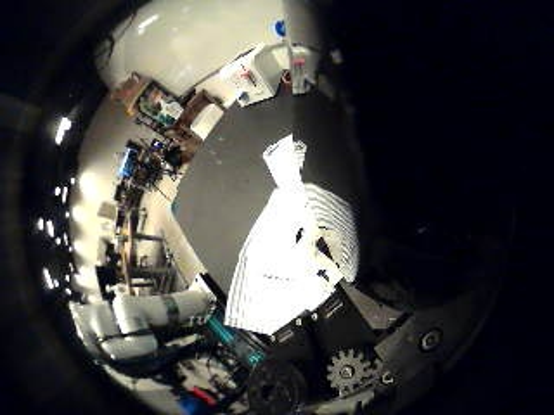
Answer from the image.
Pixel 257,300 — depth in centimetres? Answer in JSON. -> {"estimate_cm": 23.3}
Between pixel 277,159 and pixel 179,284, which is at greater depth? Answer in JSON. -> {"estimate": "pixel 179,284"}
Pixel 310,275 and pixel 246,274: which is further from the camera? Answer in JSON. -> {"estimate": "pixel 246,274"}
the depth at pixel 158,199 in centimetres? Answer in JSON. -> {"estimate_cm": 258.4}
